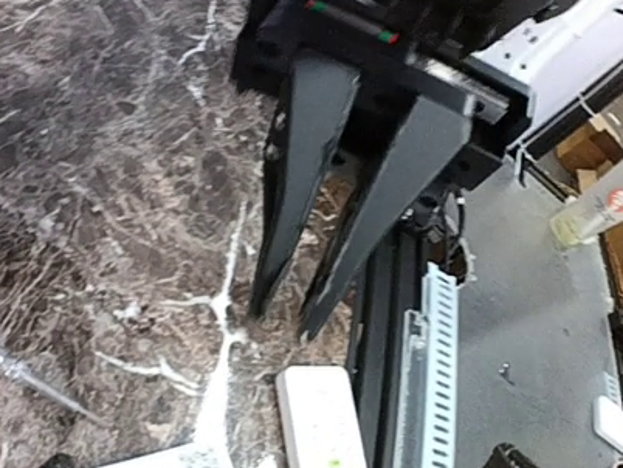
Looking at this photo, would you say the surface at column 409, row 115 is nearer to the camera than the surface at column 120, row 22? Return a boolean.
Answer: true
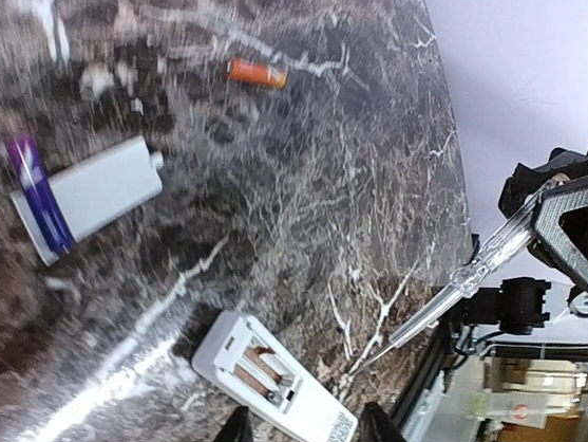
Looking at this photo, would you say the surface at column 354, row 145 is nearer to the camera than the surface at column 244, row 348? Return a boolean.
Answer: false
